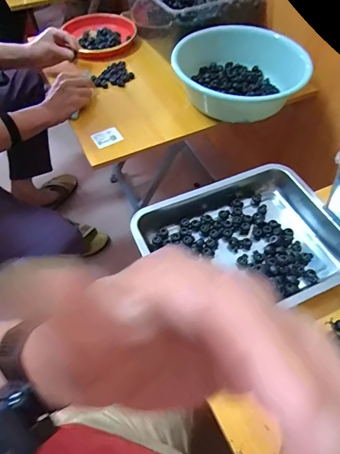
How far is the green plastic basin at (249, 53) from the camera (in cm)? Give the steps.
Opposite edges: (171, 66), (313, 66)
Actual span ≈ 33.7 cm
Span in the image = 313 - 171 = 142 px
Focal length ≈ 330 px
Distance = focal length × actual span / span in the image = 330 × 33.7 / 142 = 78.3 cm
